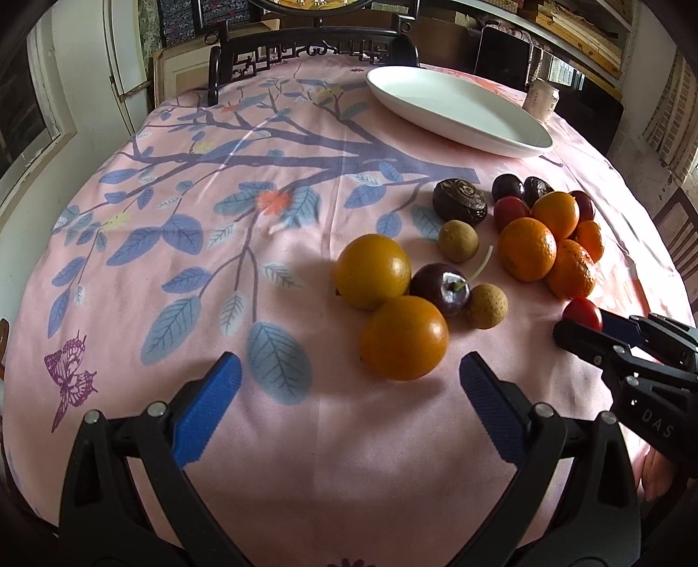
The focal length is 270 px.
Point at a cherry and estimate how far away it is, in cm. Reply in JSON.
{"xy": [441, 288], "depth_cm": 11.9}
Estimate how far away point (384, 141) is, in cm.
22.6
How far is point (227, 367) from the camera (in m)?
0.10
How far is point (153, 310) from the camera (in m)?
0.12
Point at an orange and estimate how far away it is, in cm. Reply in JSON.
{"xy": [403, 337], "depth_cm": 9.7}
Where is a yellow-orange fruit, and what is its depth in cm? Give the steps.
Pixel: (373, 271)
Edge pixels: (336, 290), (406, 252)
Span in pixels = √((406 − 336)² + (290 − 252)²) = 80 px
Actual span ≈ 3.7 cm
Depth = focal length × actual span / span in pixels = 270 × 3.7 / 80 = 12.5 cm
